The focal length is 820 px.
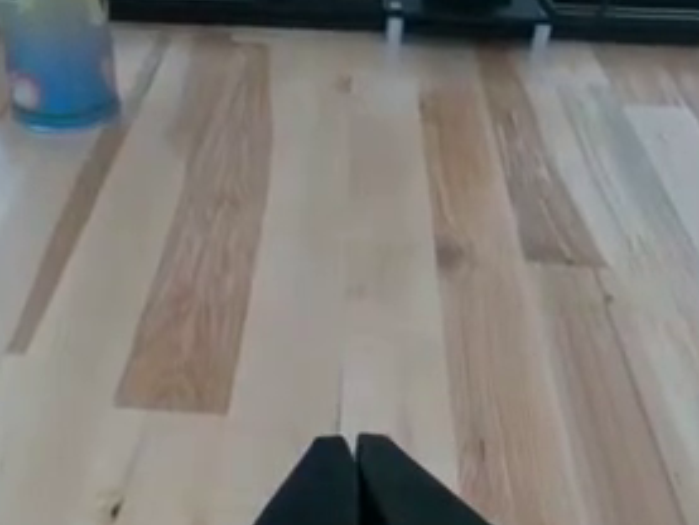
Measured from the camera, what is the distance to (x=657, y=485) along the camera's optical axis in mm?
300

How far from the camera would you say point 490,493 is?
29.0cm

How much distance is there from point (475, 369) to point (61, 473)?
170 mm

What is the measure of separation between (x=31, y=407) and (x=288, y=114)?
272 mm

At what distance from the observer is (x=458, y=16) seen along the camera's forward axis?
0.61m

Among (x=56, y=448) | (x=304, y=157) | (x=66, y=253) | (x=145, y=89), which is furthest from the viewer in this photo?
(x=145, y=89)

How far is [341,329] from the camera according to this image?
1.170 ft

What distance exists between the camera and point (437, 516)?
0.08 metres

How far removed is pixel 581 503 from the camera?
0.29 m

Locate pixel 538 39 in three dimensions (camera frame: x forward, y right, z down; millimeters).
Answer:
(620, 133, -158)

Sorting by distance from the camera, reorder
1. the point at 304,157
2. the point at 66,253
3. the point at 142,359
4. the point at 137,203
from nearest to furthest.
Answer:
the point at 142,359, the point at 66,253, the point at 137,203, the point at 304,157

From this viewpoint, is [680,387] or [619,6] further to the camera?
[619,6]

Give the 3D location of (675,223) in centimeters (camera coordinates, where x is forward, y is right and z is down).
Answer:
(44.3, 16.5, -1.9)

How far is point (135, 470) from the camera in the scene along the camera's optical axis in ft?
0.93

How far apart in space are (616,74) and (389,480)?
0.55m

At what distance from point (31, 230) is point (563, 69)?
0.38m

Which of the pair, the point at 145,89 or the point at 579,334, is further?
the point at 145,89

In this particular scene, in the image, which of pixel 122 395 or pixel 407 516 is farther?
pixel 122 395

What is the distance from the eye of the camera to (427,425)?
316mm

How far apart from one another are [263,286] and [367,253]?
0.06 m

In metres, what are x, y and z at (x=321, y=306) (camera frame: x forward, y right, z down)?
(0.369, -0.013, 0.020)

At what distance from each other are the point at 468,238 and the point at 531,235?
3.2cm

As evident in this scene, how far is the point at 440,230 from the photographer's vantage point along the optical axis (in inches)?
16.70
